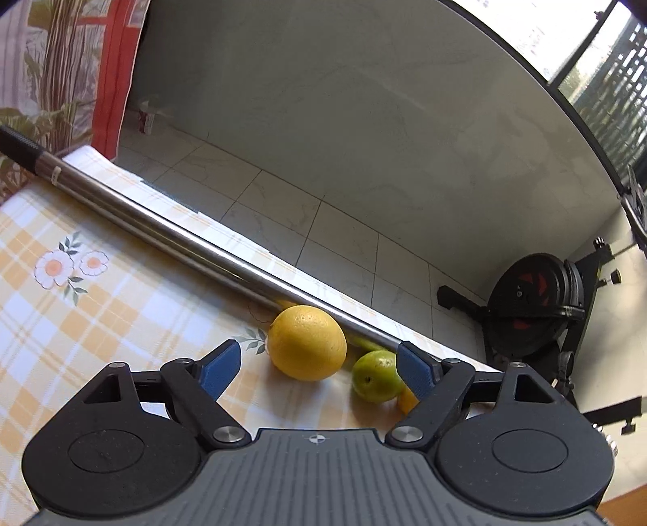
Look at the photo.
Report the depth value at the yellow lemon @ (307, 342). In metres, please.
About 0.207 metres from the camera.
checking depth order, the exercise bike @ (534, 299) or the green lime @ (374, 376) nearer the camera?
Closer: the green lime
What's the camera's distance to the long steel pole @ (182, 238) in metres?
I'd estimate 0.237 metres.
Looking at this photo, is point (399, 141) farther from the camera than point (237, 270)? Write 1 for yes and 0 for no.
1
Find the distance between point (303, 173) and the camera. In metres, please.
It's about 1.250 metres away.
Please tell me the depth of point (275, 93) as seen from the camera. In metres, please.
Around 1.030 metres.
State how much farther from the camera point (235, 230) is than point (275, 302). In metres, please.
It's 0.749 metres deeper.
